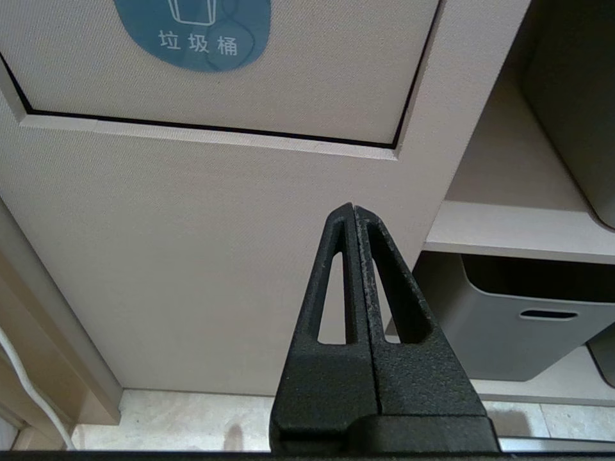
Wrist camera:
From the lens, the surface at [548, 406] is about 0.771 m away.
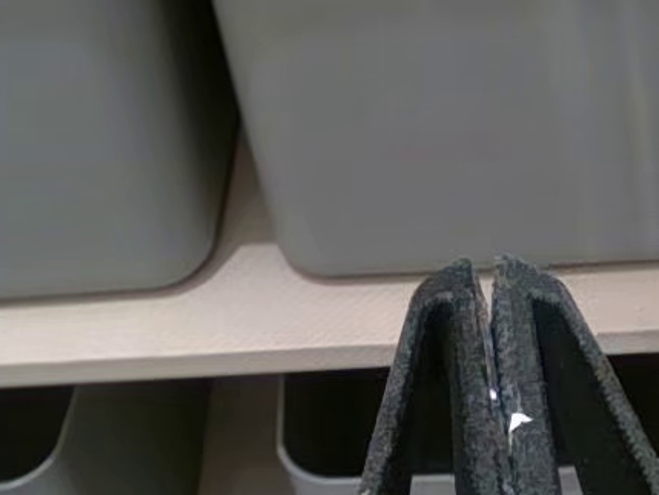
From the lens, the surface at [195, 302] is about 0.445 m away.
